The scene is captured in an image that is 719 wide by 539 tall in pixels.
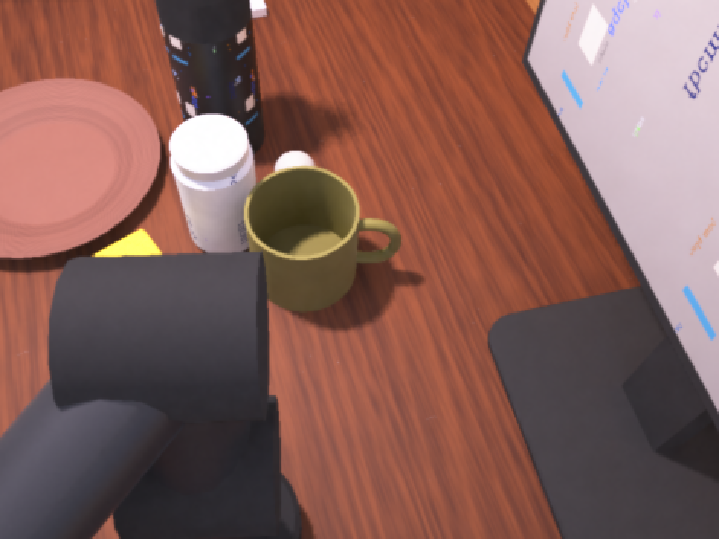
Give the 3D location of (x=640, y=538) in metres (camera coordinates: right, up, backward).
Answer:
(0.200, -0.192, -0.517)

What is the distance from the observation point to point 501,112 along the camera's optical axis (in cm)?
74.3

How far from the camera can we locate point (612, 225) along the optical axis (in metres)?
0.523

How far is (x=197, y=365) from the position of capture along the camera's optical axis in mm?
269

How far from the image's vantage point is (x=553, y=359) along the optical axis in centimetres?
58.8

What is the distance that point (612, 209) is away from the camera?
1.698 ft

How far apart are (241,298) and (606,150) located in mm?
337

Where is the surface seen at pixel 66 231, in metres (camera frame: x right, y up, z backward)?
(-0.261, 0.034, -0.632)

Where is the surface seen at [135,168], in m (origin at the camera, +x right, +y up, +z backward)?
(-0.212, 0.095, -0.671)

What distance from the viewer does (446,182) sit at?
0.692 m

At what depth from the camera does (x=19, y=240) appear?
24.56 inches

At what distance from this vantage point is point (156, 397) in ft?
0.895

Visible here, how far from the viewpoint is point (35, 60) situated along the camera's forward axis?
2.487 ft

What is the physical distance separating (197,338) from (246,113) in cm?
41.8
